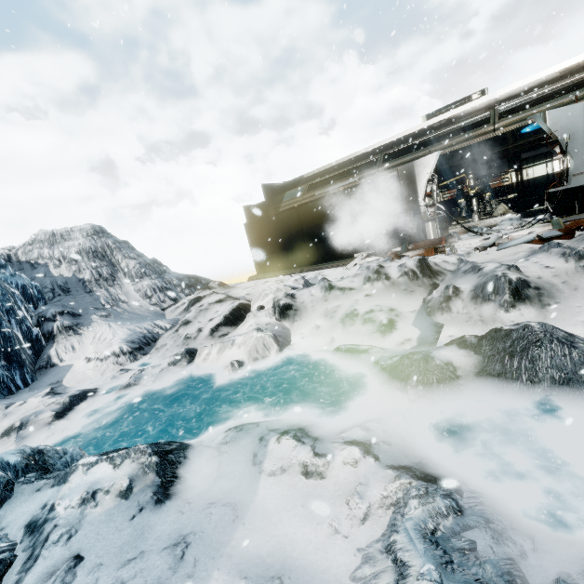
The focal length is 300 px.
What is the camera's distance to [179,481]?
3.35 meters

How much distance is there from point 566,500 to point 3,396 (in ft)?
37.4

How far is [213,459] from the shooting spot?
368 cm

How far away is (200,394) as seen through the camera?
241 inches

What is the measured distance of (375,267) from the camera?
7513mm

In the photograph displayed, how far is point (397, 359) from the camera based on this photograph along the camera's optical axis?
183 inches

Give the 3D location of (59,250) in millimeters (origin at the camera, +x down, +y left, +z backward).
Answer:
(-1964, 11060, -14095)

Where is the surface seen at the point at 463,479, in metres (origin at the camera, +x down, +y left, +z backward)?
(1.70, -1.56, -2.70)

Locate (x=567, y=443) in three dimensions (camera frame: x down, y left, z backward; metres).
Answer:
(1.51, -2.76, -2.98)

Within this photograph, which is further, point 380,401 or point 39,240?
point 39,240

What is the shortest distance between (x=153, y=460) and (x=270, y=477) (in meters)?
1.42

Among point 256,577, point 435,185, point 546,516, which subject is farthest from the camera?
point 435,185

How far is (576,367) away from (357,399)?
2.59 m

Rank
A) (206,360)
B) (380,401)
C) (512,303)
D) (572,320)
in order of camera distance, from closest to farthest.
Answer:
(380,401) < (572,320) < (512,303) < (206,360)

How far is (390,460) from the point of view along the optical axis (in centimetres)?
287

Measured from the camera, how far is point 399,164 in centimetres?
1049

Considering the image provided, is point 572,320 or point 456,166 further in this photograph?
point 456,166

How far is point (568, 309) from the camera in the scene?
15.2 ft

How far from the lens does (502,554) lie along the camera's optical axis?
196 centimetres

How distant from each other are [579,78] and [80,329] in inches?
681

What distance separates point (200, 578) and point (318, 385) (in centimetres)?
335

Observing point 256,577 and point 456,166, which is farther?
point 456,166

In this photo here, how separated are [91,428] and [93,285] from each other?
9.42 metres
